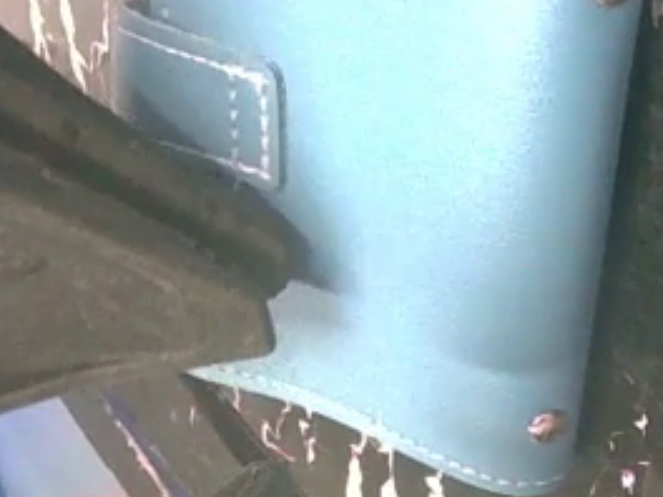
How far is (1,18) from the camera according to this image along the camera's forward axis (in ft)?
1.38

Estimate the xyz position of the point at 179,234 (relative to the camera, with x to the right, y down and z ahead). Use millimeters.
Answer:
(-23, -2, 175)

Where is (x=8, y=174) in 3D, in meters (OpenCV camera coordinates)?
(-0.042, -0.009, 0.153)

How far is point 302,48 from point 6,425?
682mm

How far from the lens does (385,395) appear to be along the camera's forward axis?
18.2cm

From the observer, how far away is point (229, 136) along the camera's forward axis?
0.18 metres

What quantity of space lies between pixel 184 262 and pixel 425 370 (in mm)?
42

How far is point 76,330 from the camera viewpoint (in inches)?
6.60

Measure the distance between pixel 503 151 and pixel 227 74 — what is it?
49 millimetres

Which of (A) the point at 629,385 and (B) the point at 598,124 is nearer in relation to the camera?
(B) the point at 598,124

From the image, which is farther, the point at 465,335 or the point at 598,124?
the point at 465,335

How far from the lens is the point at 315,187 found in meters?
0.17

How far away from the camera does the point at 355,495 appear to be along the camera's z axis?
278 millimetres

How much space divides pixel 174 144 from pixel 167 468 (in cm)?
28.1

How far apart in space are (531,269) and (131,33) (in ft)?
0.25

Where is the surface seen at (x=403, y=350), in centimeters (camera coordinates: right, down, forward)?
(1.2, 1.6, 17.5)

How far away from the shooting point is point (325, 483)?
0.29 m

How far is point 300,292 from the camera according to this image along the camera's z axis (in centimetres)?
18.5

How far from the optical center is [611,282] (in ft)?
0.53

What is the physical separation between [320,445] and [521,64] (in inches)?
6.68
